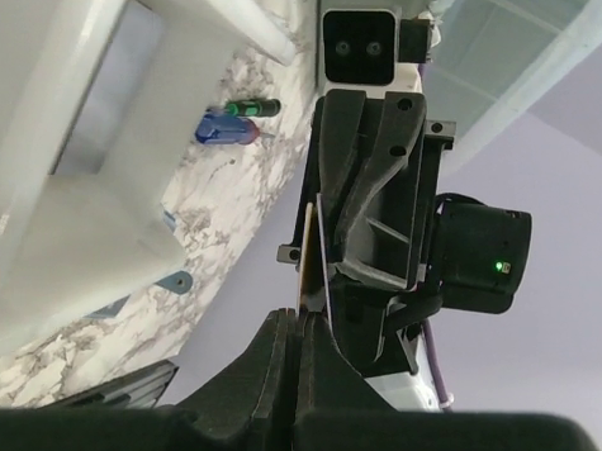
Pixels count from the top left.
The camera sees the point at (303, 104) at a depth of 66 centimeters.
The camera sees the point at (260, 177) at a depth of 68 centimeters.
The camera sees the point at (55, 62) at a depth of 10 centimeters.
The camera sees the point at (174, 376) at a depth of 87 centimeters.
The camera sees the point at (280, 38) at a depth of 20 centimeters.
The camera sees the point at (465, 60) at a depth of 41 centimeters.
